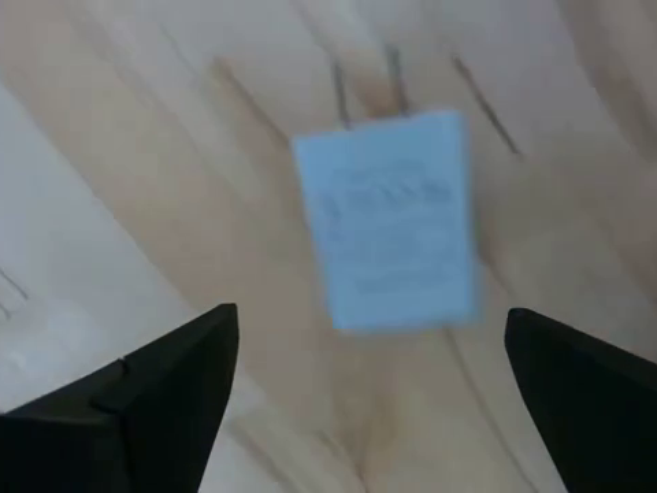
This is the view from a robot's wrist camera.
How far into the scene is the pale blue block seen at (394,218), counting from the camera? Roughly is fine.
The depth is 10 cm.

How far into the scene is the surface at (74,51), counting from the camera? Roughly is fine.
The depth is 12 cm.

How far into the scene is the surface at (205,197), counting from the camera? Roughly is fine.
The depth is 13 cm.

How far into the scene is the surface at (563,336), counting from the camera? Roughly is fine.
The depth is 9 cm.

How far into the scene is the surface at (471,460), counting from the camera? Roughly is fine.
The depth is 14 cm.

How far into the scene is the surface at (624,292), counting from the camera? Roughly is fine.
The depth is 12 cm.

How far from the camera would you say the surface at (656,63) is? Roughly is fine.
Maybe 10 cm.

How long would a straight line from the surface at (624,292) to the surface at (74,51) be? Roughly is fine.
Approximately 16 cm.

